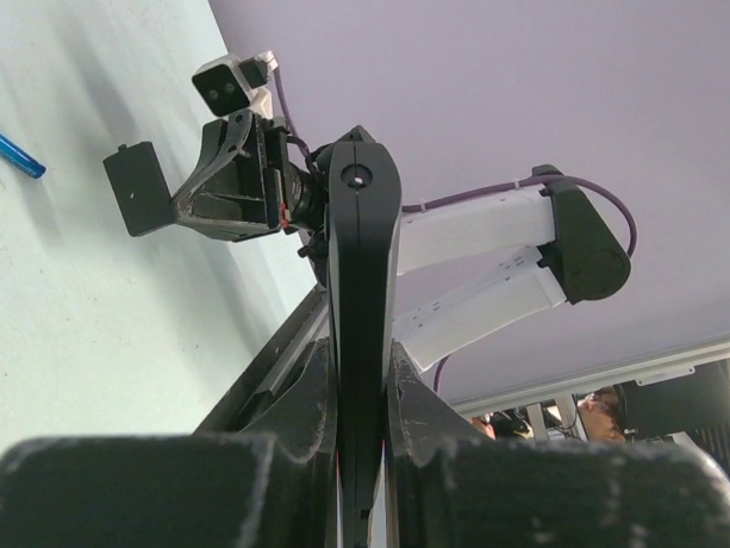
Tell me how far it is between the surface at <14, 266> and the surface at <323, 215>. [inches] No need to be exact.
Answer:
10 inches
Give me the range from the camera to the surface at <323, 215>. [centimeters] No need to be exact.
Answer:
About 46 centimeters.
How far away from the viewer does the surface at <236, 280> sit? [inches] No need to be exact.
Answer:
Maybe 21 inches.
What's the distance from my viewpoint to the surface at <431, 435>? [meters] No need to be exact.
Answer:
Depth: 0.08 meters.
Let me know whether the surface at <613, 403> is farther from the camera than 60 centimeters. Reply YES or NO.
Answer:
YES
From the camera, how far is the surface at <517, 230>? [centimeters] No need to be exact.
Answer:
Roughly 45 centimeters.
